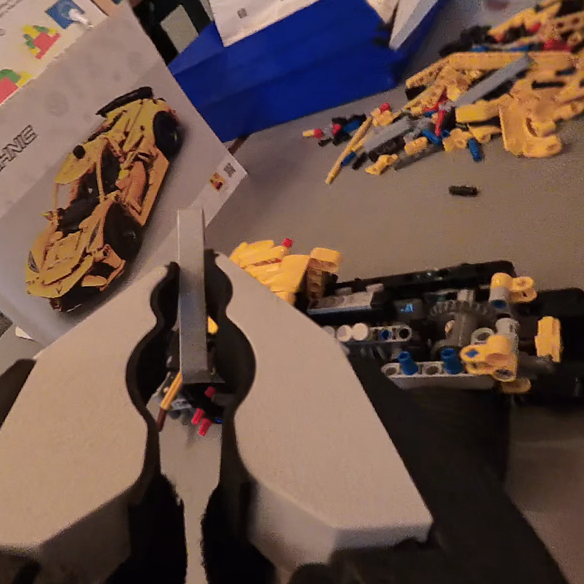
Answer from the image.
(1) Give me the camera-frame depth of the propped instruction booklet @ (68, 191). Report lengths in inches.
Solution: 15 in
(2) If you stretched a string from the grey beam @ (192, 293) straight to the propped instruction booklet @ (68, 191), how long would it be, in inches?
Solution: 11 in
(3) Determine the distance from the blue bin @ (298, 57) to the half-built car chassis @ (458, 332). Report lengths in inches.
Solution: 14 in
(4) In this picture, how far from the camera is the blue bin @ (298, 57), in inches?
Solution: 19 in
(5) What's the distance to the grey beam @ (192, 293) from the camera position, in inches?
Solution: 6 in
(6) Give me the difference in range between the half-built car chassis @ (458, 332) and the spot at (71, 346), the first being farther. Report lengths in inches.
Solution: 5 in
